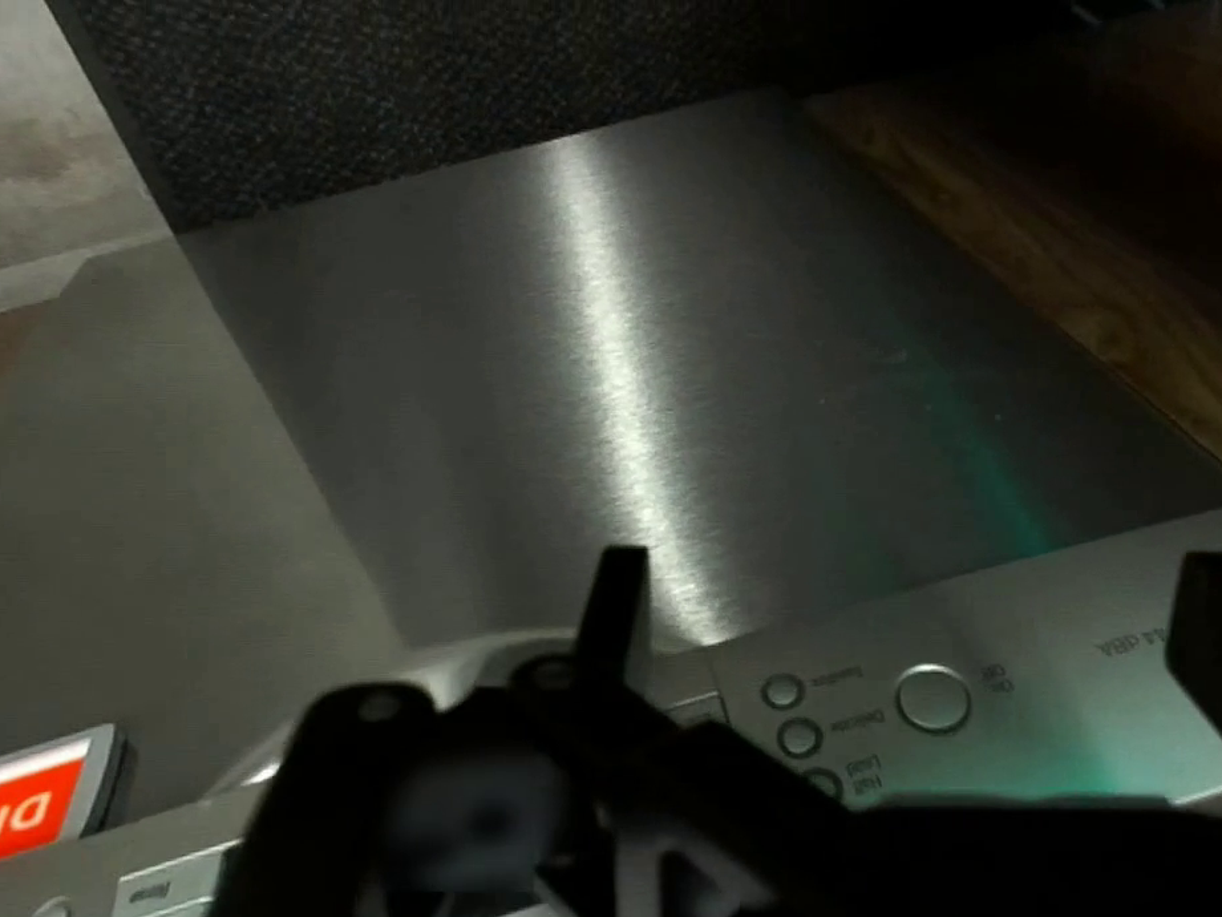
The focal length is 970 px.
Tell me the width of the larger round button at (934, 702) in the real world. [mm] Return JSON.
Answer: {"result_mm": 21}
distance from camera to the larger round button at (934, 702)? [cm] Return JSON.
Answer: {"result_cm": 28.5}
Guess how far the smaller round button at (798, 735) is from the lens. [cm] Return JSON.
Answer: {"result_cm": 28.3}
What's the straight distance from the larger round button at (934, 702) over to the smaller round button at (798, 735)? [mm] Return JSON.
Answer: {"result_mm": 41}
